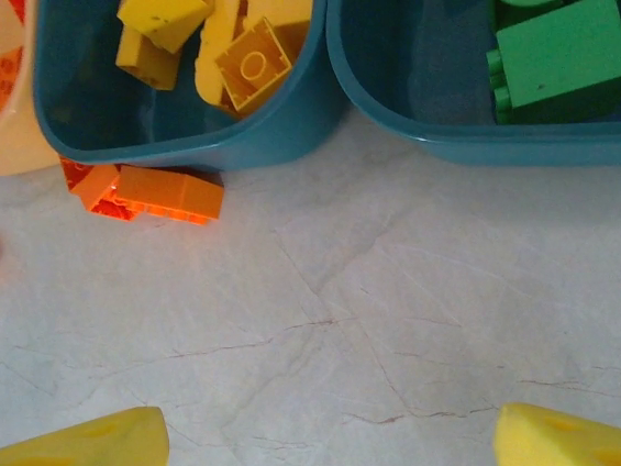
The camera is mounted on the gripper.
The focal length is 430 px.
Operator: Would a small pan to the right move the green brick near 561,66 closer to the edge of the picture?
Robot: No.
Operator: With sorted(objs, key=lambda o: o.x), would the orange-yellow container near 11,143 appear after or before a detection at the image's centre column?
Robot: Before.
